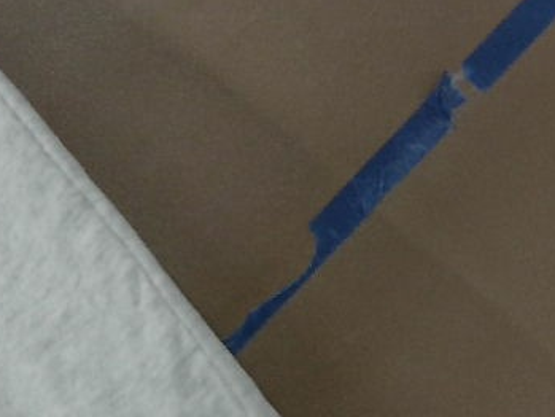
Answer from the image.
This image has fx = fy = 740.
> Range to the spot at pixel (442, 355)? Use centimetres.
19.8 cm
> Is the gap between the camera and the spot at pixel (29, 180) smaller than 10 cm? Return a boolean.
False
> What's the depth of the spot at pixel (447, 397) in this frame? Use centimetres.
19.7 cm
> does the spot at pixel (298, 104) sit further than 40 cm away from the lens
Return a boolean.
False
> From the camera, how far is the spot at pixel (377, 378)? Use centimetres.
19.8 cm
